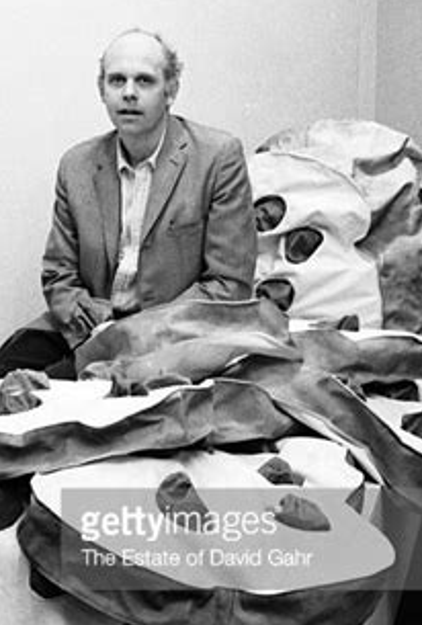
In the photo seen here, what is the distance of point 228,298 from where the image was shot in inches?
118

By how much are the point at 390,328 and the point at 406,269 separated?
0.16 m

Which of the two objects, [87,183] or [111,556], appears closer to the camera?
[111,556]

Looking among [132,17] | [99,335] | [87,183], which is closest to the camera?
[99,335]

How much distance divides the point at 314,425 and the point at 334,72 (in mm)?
2663

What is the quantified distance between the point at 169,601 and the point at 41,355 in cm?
114

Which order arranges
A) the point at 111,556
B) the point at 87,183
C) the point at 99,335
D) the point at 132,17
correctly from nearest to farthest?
1. the point at 111,556
2. the point at 99,335
3. the point at 87,183
4. the point at 132,17

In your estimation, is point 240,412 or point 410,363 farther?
point 410,363

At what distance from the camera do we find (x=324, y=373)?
232cm

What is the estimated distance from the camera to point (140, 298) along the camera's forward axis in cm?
299

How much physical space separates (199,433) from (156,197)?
1005 mm

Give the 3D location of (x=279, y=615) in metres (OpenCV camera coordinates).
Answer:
(0.10, 0.42, 1.86)

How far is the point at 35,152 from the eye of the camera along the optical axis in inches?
139

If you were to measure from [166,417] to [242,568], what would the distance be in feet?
0.93

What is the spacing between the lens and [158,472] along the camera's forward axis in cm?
197

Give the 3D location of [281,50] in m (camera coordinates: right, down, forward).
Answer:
(0.23, -0.87, 4.40)

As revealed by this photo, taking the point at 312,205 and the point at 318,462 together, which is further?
the point at 312,205

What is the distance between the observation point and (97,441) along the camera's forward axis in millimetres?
1998

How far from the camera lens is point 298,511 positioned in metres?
1.93

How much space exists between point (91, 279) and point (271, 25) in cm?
164

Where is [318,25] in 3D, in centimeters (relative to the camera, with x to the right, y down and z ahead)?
(37, -98, 455)

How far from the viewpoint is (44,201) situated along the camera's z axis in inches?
141

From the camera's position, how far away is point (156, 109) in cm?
284
